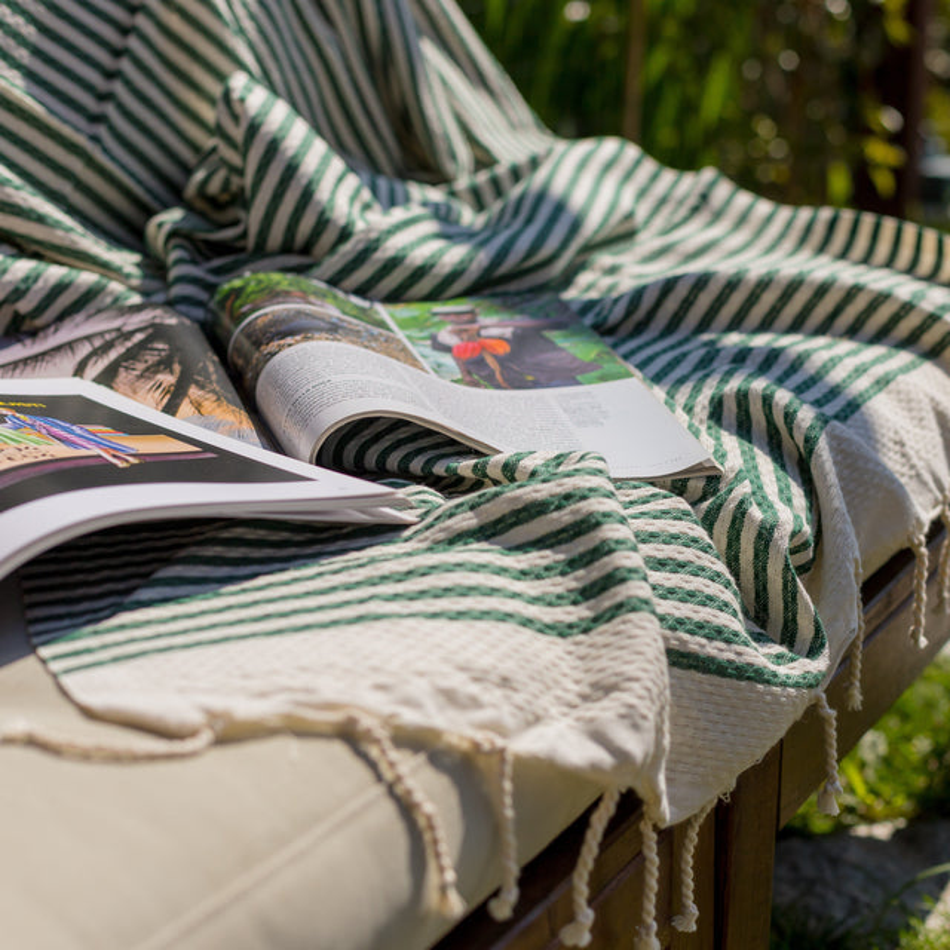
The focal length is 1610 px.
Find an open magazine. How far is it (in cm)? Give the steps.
Location: (444, 371)
Endpoints: (213, 327), (707, 451)
Span in the image = √((707 − 213)² + (451 − 327)²) = 509 px
Physical span ≈ 32.8 cm
Depth = focal length × physical span / span in the image = 1610 × 32.8 / 509 = 103.7 cm
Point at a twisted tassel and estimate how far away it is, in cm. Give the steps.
Location: (416, 808)
Endpoints: (365, 717), (463, 912)
Span in the image = √((463 − 365)² + (912 − 717)²) = 218 px
Physical span ≈ 9.1 cm
Depth = focal length × physical span / span in the image = 1610 × 9.1 / 218 = 67.2 cm
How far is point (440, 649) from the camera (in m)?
0.722
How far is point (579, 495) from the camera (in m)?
0.809
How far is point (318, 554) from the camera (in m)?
0.813
